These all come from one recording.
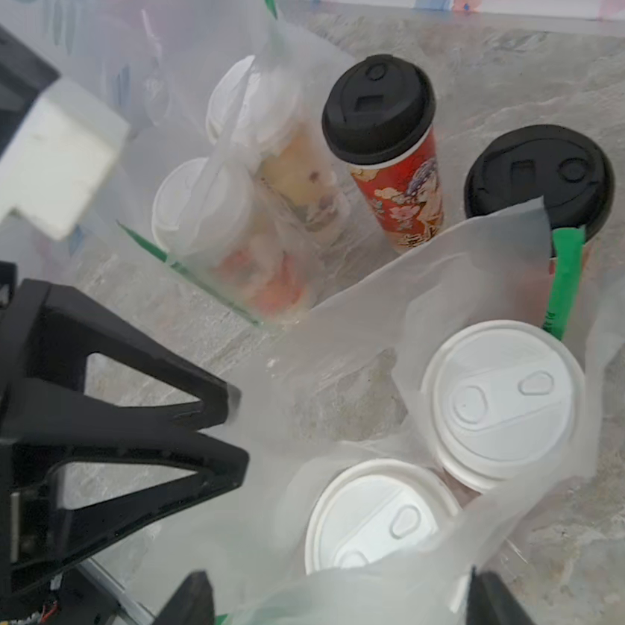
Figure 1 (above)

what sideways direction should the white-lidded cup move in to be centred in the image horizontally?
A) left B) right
A) left

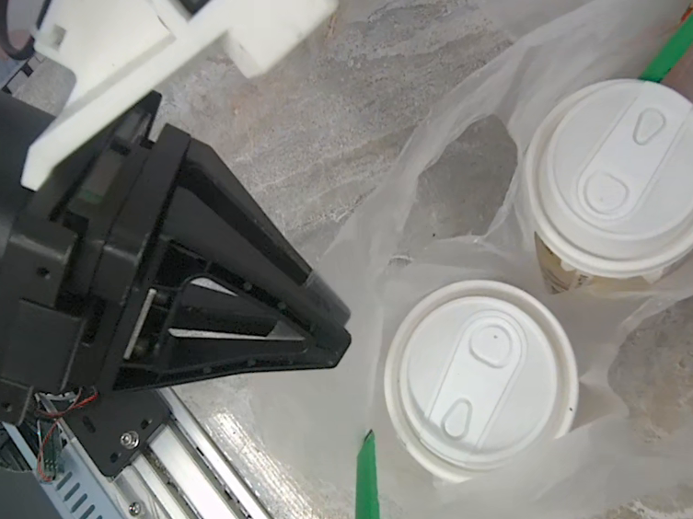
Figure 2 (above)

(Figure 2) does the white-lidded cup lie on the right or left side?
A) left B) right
B) right

